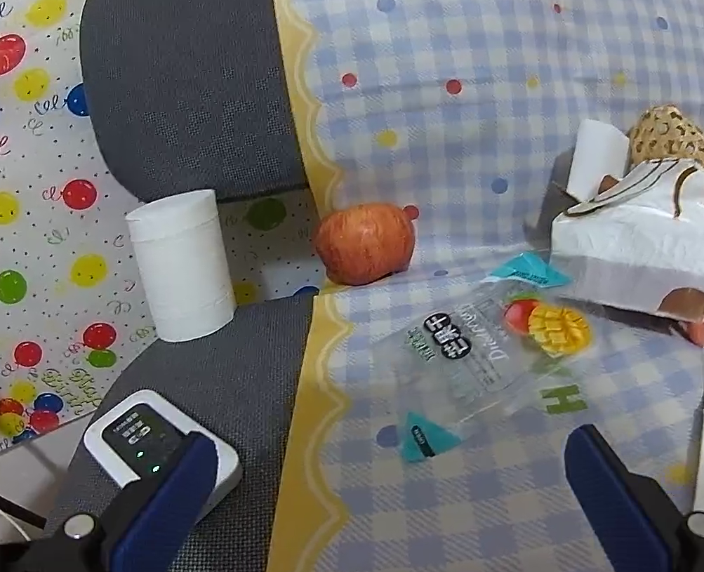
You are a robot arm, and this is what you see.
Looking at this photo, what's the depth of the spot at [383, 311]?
about 31.5 centimeters
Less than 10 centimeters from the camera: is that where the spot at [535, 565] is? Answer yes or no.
no
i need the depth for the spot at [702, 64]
about 30.3 centimeters
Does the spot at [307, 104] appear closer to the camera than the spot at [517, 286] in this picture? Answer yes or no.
no
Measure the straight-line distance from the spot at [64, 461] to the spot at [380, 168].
about 64.0 centimeters
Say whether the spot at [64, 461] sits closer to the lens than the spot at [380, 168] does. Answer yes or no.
no
